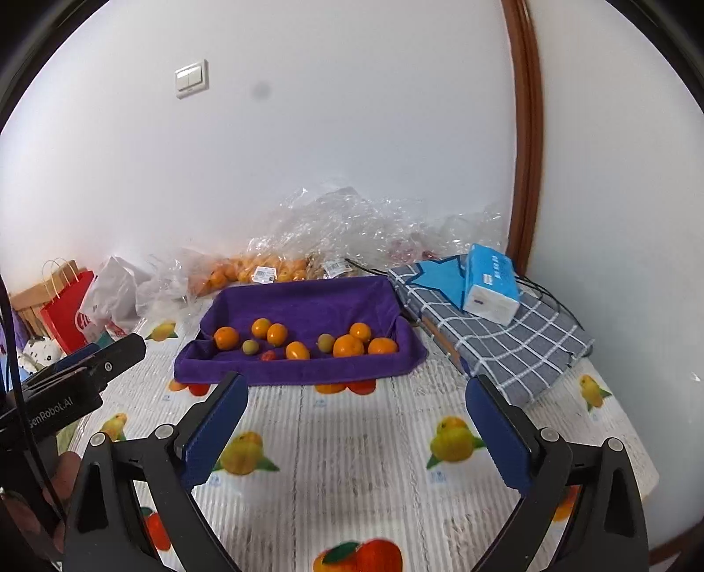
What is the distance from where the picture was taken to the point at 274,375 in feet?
1.119

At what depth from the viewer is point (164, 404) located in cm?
30.8

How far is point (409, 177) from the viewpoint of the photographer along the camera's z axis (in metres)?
0.576

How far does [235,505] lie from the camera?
203 millimetres

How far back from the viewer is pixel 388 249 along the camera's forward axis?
0.587m

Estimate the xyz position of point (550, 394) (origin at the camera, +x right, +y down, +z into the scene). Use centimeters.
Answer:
(26.9, 13.3, 29.0)

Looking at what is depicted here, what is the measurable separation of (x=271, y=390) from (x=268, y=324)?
0.370 feet

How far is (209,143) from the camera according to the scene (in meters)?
0.487

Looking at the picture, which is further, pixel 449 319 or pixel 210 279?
pixel 210 279

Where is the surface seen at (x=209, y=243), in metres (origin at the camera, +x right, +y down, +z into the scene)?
(-0.386, -0.144, 0.623)

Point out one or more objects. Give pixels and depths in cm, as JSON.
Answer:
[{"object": "checked cloth", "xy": [506, 343], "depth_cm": 36.3}, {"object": "blue tissue pack", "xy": [489, 286], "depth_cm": 38.3}, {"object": "purple towel", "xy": [308, 299], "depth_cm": 50.6}]

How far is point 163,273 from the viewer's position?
430mm

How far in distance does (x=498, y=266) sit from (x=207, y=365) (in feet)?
1.636

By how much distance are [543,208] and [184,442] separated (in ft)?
2.458

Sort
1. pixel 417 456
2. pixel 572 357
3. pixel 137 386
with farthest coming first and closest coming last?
pixel 137 386 > pixel 572 357 > pixel 417 456

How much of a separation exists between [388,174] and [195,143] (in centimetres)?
47.4

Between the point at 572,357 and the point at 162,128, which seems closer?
the point at 572,357

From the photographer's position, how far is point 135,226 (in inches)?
22.24
